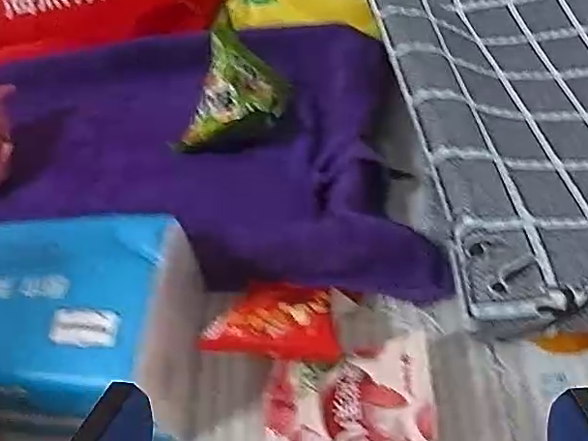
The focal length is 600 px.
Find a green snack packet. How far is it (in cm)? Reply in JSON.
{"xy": [242, 102], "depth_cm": 33.2}
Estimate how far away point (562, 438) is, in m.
0.10
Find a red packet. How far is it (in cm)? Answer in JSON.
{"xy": [361, 416], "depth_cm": 22.1}
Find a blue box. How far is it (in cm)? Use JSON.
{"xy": [6, 325], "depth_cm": 20.8}
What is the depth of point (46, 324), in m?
0.21
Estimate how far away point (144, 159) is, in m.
0.36
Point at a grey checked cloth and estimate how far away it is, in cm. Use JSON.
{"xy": [538, 132], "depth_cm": 31.6}
